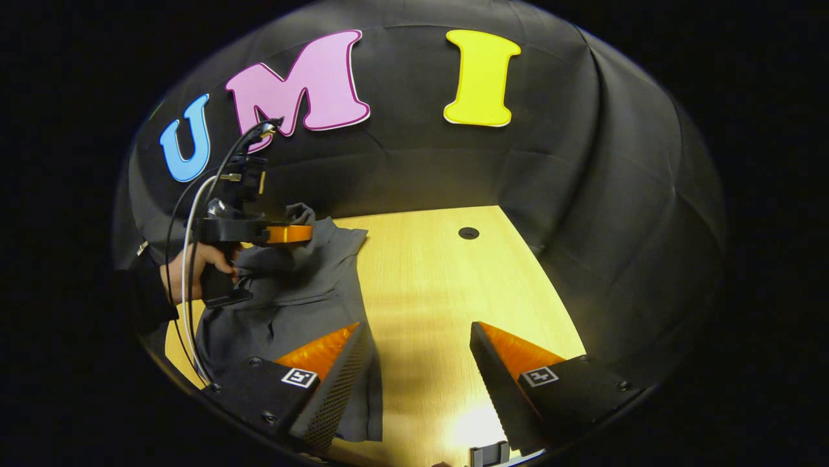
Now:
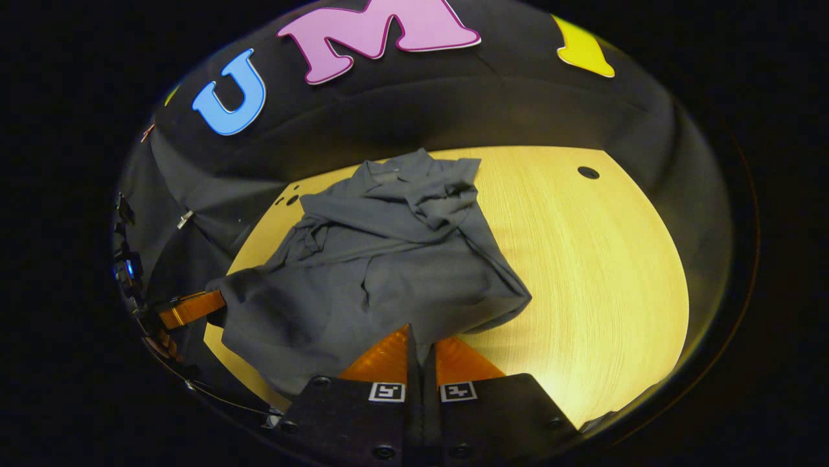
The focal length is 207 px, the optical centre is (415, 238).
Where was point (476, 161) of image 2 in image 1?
[364, 231]
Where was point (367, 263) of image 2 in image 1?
[275, 311]
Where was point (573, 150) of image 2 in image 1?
[463, 210]
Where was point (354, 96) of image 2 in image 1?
[275, 170]
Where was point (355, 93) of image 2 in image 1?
[275, 168]
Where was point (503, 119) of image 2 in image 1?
[394, 190]
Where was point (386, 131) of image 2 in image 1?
[300, 200]
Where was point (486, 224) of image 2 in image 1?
[359, 289]
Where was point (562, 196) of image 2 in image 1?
[433, 259]
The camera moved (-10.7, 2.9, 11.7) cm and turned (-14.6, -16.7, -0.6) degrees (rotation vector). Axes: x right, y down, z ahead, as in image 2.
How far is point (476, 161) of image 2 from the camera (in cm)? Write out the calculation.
Same point in image 1: (364, 231)
Lens distortion: too large to triangulate
Depth by eye ~ 40.3 cm
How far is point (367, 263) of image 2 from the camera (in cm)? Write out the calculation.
Same point in image 1: (275, 311)
Lens distortion: too large to triangulate
Depth by eye ~ 32.3 cm
